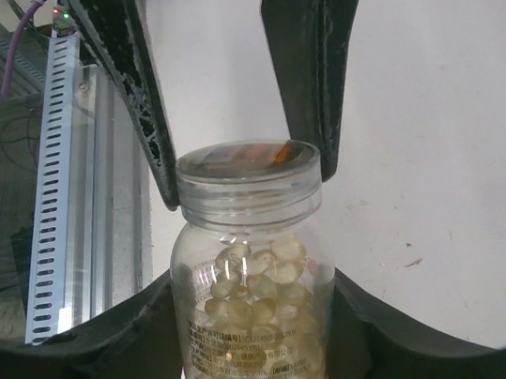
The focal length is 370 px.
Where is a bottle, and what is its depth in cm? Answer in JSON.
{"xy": [253, 267], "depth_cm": 9.3}
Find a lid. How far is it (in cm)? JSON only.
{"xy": [236, 185], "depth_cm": 8.6}
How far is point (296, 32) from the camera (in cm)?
9.3
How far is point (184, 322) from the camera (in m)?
0.107
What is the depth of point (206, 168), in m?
0.094
